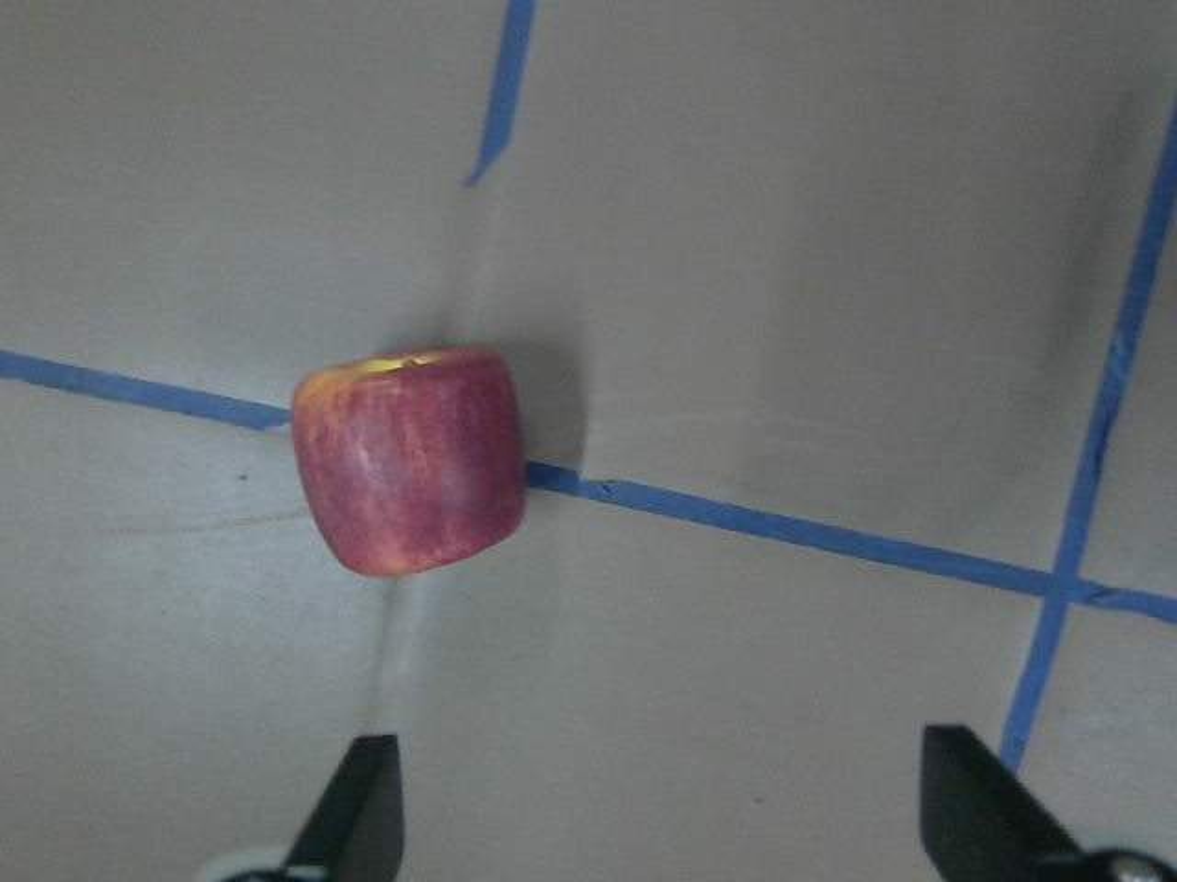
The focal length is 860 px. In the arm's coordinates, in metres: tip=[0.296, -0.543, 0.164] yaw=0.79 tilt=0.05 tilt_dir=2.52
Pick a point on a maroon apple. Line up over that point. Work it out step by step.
Maroon apple: pixel (407, 440)
Going straight down, the gripper lands at: (629, 567)
Error right in the picture ≈ -0.066 m
Error up in the picture ≈ 0.054 m
Picture right, in the arm's axes = (cos(yaw), sin(yaw)) = (cos(0.79), sin(0.79)) = (0.704, 0.710)
Picture up, in the arm's axes = (-sin(yaw), cos(yaw)) = (-0.710, 0.704)
Move = error right * picture right + error up * picture up = -0.066 * (0.704, 0.710) + 0.054 * (-0.710, 0.704) = (-0.085, -0.009) m
New position = tip + move = (0.296, -0.543) + (-0.085, -0.009) = (0.211, -0.552) m
Distance to move = sqrt((-0.085)^2 + (-0.009)^2) = 0.085 m
Already lined up (within 0.02 m)? 0.085 >= 0.02, so no
